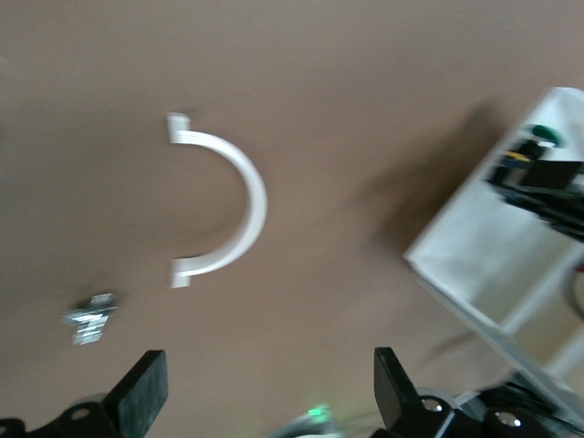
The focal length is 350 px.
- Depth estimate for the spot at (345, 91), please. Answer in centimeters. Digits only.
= 39.6
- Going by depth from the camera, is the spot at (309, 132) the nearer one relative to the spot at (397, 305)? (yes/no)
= Yes
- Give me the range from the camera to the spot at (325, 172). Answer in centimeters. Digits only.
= 43.3
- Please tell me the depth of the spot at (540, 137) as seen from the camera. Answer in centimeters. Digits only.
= 43.2
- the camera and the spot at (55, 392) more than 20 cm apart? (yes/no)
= Yes
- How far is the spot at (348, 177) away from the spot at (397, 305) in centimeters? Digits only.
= 26.2
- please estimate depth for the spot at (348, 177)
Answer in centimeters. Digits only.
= 44.8
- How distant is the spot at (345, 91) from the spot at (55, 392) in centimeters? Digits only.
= 51.3
